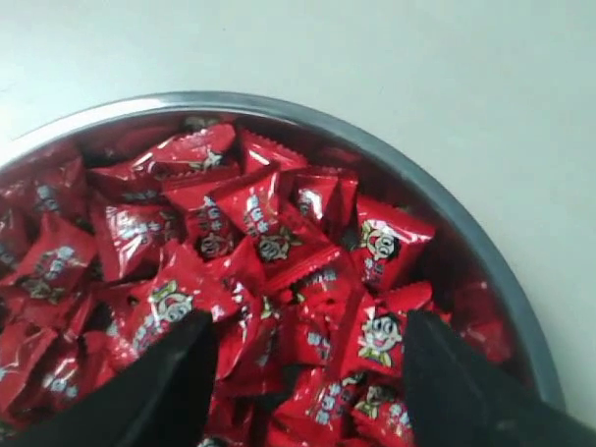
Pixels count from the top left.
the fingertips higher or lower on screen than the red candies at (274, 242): lower
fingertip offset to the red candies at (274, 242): 1.2 cm left, 0.4 cm up, 5.4 cm forward
